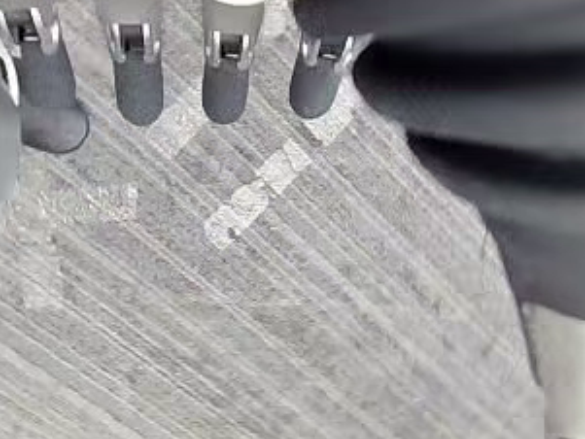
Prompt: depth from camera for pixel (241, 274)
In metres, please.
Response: Roughly 0.708m from the viewpoint.

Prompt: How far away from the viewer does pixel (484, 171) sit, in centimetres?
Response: I'd say 7.6cm.

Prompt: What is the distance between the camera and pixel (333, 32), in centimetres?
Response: 7.6cm.

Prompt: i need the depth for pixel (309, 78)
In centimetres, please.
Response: It's about 18.6cm away.

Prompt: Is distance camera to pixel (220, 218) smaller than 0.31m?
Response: No

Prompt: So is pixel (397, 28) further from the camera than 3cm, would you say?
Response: Yes

